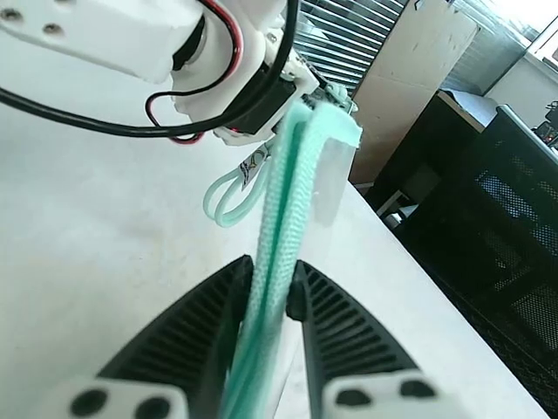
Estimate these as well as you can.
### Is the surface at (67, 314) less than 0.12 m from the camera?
Nope

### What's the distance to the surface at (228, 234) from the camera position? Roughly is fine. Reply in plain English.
The surface at (228, 234) has a depth from the camera of 0.38 m.

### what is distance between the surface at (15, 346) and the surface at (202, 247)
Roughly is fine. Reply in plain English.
A straight line from the surface at (15, 346) to the surface at (202, 247) would be 0.15 m long.

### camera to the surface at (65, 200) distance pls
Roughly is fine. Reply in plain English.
Measured from the camera, the surface at (65, 200) is 0.31 m away.

